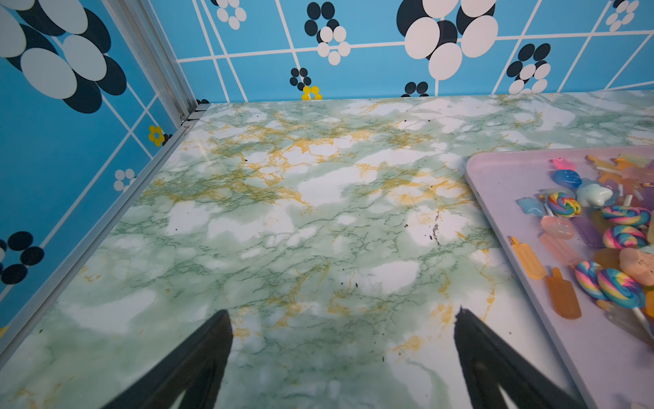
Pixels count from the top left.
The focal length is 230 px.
Operator: Which side would I find the lilac tray at (x=607, y=358) on relative to my fingers, left or right?
Robot: right
Operator: Tool tip moves 1.3 centimeters along its heading. Still short of the lilac tray at (x=607, y=358) afterwards? Answer yes or no.
Robot: yes
Operator: on the wrist cam picture how far up or down is the lilac tray at (x=607, y=358) from where the fingers aim
Use cm. A rough figure will do.
Robot: 7 centimeters down
